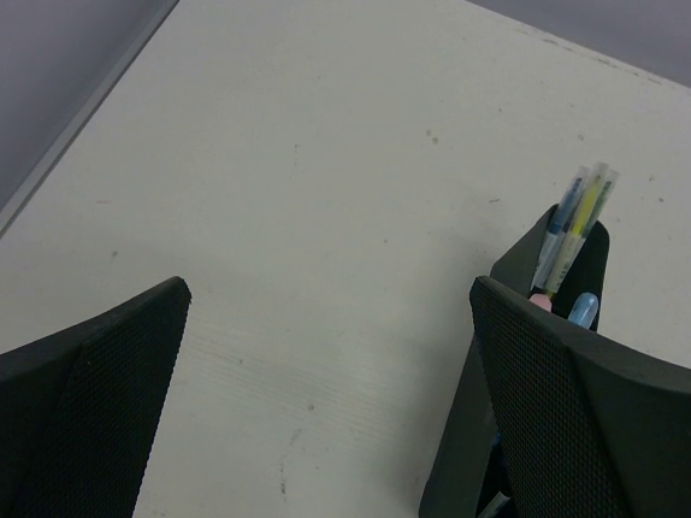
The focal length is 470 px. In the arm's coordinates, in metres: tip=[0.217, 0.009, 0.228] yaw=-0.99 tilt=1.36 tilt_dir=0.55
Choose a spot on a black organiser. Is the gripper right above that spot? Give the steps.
Black organiser: pixel (467, 476)
Spot straight below the gripper: (279, 415)
Gap right in the picture ≈ 0.110 m
Gap up in the picture ≈ -0.041 m
Picture right, in the arm's axes = (cos(yaw), sin(yaw)) = (cos(-0.99), sin(-0.99)) = (0.549, -0.836)
Picture up, in the arm's axes = (-sin(yaw), cos(yaw)) = (0.836, 0.549)
Move = gap right · picture right + gap up · picture up = 0.110 · (0.549, -0.836) + (-0.041) · (0.836, 0.549) = (0.026, -0.114) m
New position = tip + move = (0.217, 0.009) + (0.026, -0.114) = (0.243, -0.105) m
Distance to move = √(0.026² + (-0.114)²) = 0.117 m
Lined up (within 0.02 m)? 0.117 ≥ 0.02, so no
